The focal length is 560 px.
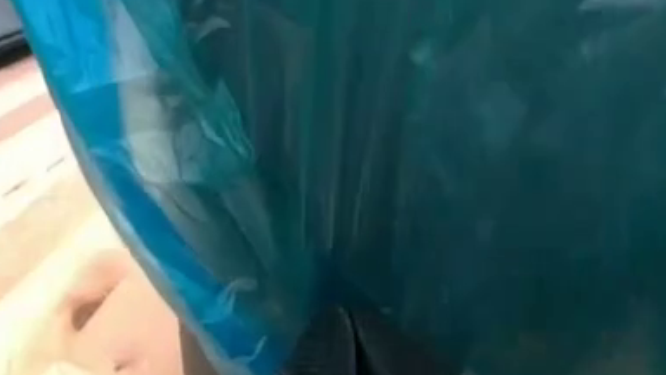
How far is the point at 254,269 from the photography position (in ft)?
0.372

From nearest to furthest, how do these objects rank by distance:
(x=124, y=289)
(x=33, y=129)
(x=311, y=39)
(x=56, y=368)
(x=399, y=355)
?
(x=399, y=355) < (x=311, y=39) < (x=56, y=368) < (x=124, y=289) < (x=33, y=129)

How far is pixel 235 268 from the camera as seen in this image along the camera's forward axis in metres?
0.114

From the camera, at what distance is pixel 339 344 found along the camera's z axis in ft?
0.270

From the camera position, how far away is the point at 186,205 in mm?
113

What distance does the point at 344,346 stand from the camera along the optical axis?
0.082m

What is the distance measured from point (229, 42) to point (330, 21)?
2.0 cm

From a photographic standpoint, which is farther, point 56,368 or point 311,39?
point 56,368

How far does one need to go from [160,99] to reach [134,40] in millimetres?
12

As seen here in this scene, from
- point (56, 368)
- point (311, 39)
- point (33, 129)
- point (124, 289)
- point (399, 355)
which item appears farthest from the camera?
point (33, 129)

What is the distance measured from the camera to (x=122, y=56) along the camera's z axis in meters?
0.110

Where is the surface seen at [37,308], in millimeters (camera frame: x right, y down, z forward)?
(-159, 64, 288)

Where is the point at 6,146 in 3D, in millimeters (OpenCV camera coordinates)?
(-245, -31, 409)

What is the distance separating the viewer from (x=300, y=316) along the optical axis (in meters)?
0.112

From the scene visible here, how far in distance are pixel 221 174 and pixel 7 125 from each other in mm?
401

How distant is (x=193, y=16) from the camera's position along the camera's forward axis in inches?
4.21

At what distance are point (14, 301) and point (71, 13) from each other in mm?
237

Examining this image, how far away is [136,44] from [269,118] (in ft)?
0.098

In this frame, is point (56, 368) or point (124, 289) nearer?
point (56, 368)

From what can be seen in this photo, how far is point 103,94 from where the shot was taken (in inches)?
4.36

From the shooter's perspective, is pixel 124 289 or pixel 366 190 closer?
pixel 366 190

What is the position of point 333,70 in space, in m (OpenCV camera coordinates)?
(0.000, -0.021, 0.103)

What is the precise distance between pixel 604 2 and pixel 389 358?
2.83 inches
